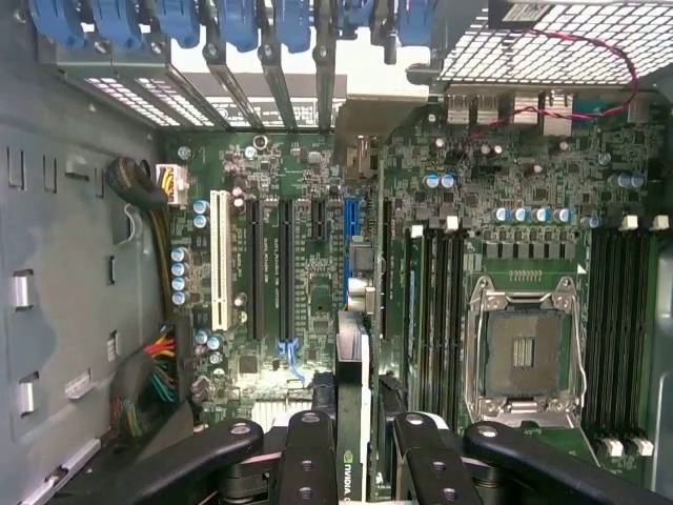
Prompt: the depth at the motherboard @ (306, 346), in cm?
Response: 27.1 centimeters

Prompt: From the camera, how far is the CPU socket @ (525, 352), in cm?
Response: 27.5 centimeters

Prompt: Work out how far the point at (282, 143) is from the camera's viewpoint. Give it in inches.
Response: 10.3 inches

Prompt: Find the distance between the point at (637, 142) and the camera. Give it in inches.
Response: 10.6 inches

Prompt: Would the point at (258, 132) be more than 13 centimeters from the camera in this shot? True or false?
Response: true

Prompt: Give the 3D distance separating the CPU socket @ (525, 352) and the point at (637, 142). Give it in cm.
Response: 15.7 centimeters

